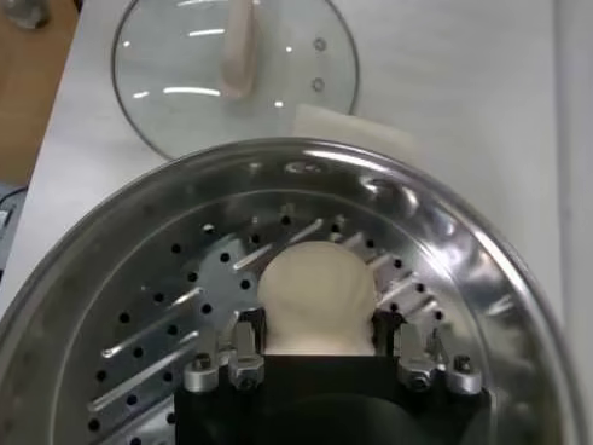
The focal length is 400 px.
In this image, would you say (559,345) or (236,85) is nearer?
(559,345)

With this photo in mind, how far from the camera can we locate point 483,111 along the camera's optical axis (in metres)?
0.482

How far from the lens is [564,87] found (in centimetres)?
50.2

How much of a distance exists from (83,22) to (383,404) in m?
0.512

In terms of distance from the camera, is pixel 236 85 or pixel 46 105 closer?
pixel 236 85

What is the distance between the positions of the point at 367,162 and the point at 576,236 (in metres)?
0.342

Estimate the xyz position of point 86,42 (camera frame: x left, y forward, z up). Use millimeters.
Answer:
(239, 449, 204)

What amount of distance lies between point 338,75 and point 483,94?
0.605ft

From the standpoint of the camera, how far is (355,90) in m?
0.464

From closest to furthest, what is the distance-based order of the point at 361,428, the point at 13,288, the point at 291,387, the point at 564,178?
1. the point at 361,428
2. the point at 291,387
3. the point at 13,288
4. the point at 564,178

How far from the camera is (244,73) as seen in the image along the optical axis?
41.1 centimetres

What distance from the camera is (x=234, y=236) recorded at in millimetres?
271

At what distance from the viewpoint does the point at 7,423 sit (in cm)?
19.2

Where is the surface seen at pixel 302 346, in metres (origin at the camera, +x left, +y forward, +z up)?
(-0.003, 0.207, -0.065)

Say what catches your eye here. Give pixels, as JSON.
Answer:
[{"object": "baozi", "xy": [315, 290]}]

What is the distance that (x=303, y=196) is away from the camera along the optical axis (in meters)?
0.273

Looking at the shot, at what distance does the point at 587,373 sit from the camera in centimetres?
40.7

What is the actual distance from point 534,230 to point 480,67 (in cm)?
21.4
